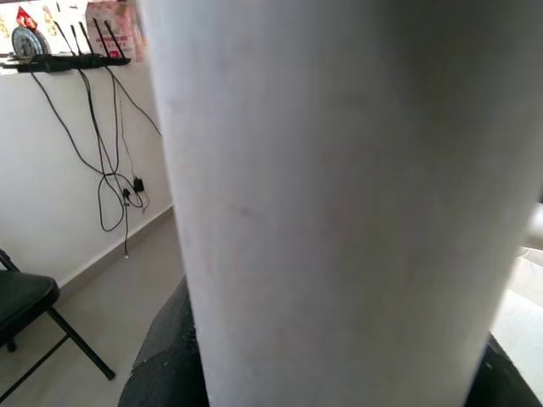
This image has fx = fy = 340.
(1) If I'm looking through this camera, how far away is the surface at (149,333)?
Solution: 72 mm
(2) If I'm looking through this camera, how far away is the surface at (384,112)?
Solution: 42 mm
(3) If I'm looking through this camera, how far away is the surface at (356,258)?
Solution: 49 mm
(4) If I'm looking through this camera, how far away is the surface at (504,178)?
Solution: 47 mm
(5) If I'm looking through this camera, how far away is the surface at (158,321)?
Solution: 73 mm
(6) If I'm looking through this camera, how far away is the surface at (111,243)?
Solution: 1314 mm
